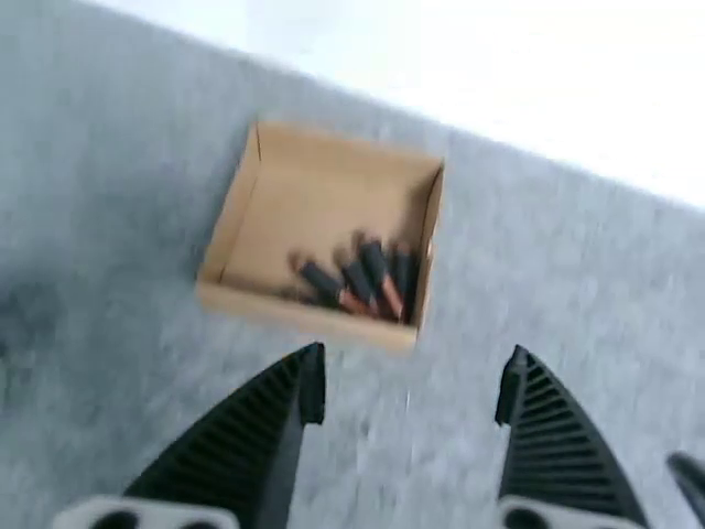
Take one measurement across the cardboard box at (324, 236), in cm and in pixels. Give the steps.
True size ≈ 15.1 cm
Opposite edges: (303, 330), (346, 139)
Size in the image = √((346 − 303)² + (330 − 139)²) = 196 px
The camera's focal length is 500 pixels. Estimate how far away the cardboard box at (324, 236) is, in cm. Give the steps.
Depth = focal length × true size ÷ size in the image = 500 × 15.1 ÷ 196 = 38.5 cm
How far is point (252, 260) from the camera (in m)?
0.389
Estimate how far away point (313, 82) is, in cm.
47.5
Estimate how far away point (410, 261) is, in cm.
38.3
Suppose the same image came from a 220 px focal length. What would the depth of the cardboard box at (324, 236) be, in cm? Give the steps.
Depth = focal length × true size ÷ size in the image = 220 × 15.1 ÷ 196 = 16.9 cm
